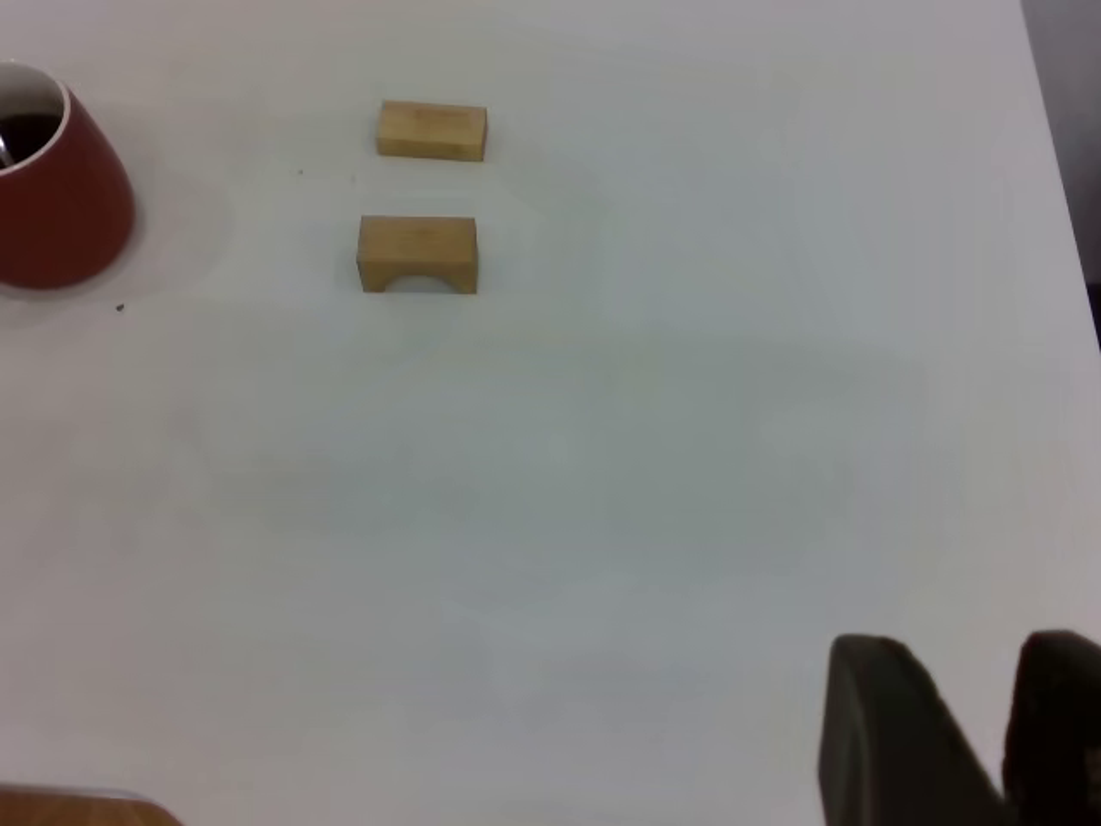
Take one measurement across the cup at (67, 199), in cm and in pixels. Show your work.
True span ≈ 10.0 cm
Opposite edges: (67, 88), (67, 284)
Apparent span = 284 − 88 = 196 px
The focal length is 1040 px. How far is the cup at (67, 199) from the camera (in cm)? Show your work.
Depth = focal length × true span ÷ apparent span = 1040 × 10.0 ÷ 196 = 53.1 cm
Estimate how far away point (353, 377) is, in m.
0.536
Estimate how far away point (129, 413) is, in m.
0.520
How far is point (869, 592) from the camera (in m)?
0.491
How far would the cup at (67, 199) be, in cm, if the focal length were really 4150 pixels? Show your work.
Depth = focal length × true span ÷ apparent span = 4150 × 10.0 ÷ 196 = 211.7 cm
